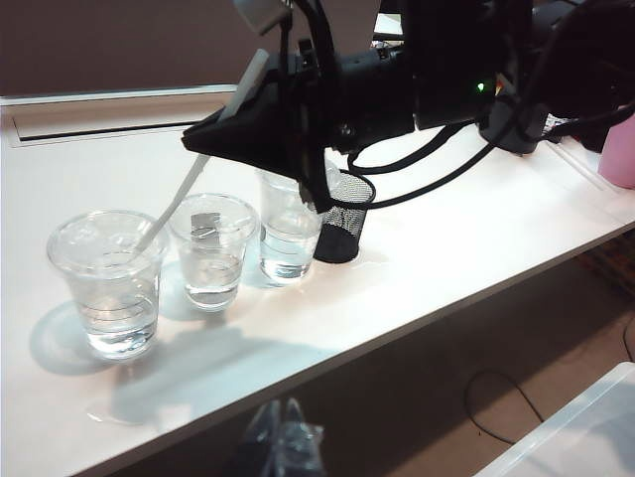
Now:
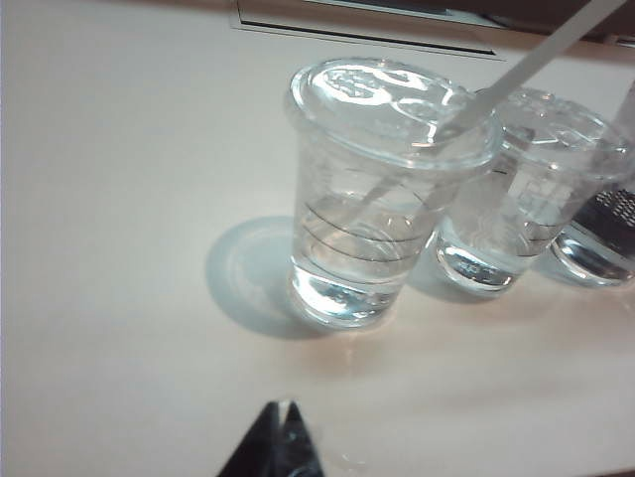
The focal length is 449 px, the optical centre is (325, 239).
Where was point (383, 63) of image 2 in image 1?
[103, 214]
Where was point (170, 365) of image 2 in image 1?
[21, 409]
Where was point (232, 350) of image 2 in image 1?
[58, 390]
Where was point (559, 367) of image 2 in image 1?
[256, 337]
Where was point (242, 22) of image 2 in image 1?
[21, 139]
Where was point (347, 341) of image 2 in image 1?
[130, 363]
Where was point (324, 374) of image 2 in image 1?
[118, 385]
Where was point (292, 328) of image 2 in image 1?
[94, 367]
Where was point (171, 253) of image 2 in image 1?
[3, 345]
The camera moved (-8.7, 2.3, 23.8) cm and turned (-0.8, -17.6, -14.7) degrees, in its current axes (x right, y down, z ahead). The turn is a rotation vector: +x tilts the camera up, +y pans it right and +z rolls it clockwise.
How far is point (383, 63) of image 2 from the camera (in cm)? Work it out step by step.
Match in image 1: (103, 214)
Lens distortion: small
With the camera's turn undone = (103, 214) rotated by (0.8, 17.6, 14.7) degrees = (267, 176)
Shift in x = 267 - 383 = -116 px
Pixels from centre = 267 - 325 = -58 px
Depth = (focal length * move right - pixels from centre * move ahead) / shift = (449 * (-8.7) - (-58) * 23.8) / (-116) = (-3906.3 - (-1380.4)) / (-116) = -2525.9 / (-116) = 21.8 cm
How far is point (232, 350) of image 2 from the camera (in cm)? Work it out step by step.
Match in image 1: (58, 390)
Lens distortion: small
With the camera's turn undone = (58, 390) rotated by (0.8, 17.6, 14.7) degrees = (196, 318)
Shift in x = 196 - 232 = -36 px
Pixels from centre = 196 - 325 = -129 px
Depth = (focal length * move right - pixels from centre * move ahead) / shift = (449 * (-8.7) - (-129) * 23.8) / (-36) = (-3906.3 - (-3070.2)) / (-36) = -836.1 / (-36) = 23.2 cm
